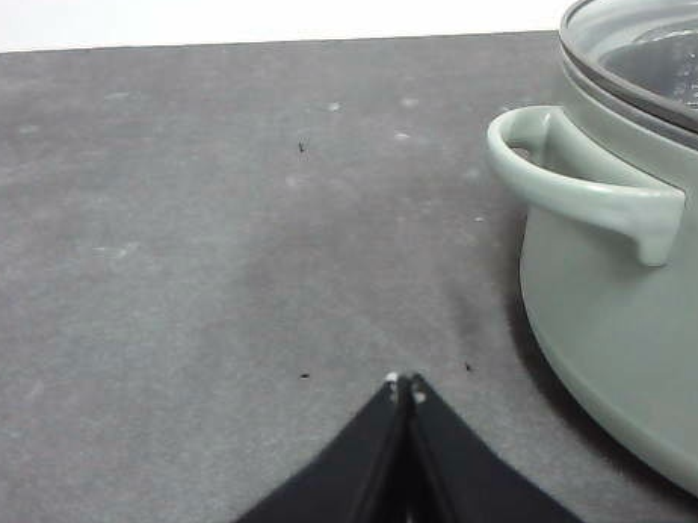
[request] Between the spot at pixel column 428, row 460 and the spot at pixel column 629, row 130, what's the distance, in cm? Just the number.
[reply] 14.4
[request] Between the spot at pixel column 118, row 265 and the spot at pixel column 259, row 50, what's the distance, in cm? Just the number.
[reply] 38.5
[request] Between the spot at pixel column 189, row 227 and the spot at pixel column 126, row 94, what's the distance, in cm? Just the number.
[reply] 25.1
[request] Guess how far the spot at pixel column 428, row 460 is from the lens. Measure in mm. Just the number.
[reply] 96
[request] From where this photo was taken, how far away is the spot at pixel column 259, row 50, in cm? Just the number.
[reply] 70.6
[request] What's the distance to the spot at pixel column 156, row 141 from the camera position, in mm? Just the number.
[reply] 529
